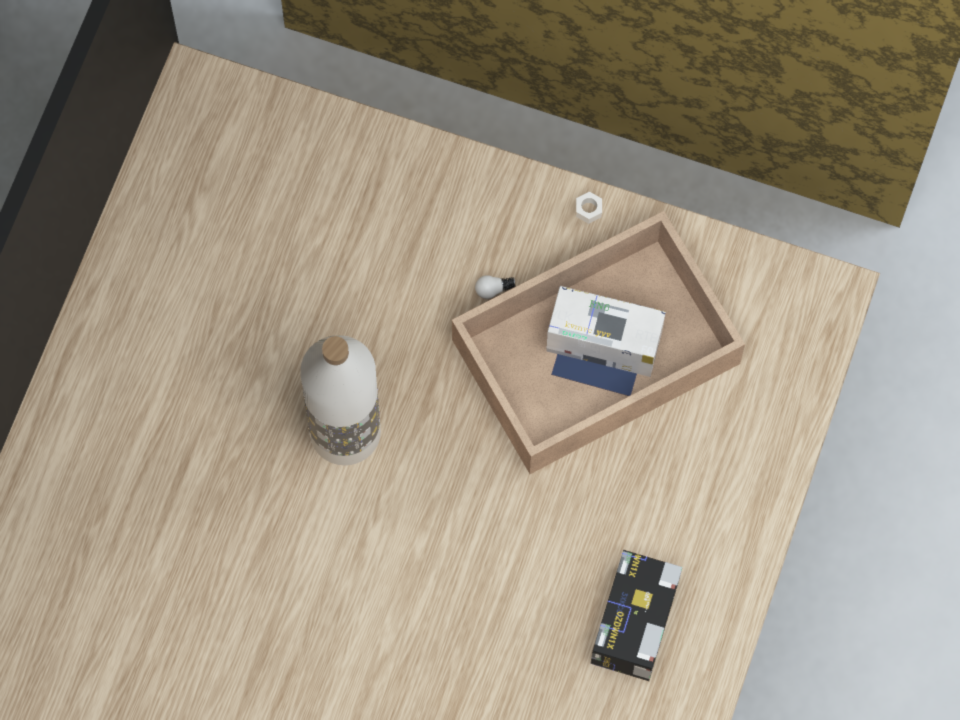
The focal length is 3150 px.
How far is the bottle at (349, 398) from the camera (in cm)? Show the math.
Real size ~ 8.6 cm
Endpoints: (305, 404), (377, 395)
Size in pixels = sqrt((377 - 305)**2 + (404 - 395)**2) = 73 px
Distance = focal length * real size / size in pixels = 3150 * 8.6 / 73 = 371.1 cm
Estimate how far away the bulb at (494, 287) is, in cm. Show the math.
Real size ~ 5.1 cm
Endpoints: (475, 287), (515, 287)
Size in pixels = 515 - 475 = 40 px
Distance = focal length * real size / size in pixels = 3150 * 5.1 / 40 = 401.6 cm
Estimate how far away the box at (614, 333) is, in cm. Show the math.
Real size ~ 13.5 cm
Endpoints: (551, 318), (658, 344)
Size in pixels = sqrt((658 - 551)**2 + (344 - 318)**2) = 110 px
Distance = focal length * real size / size in pixels = 3150 * 13.5 / 110 = 386.6 cm
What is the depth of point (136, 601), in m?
3.83
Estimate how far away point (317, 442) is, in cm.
384.3
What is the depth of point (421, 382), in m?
3.92
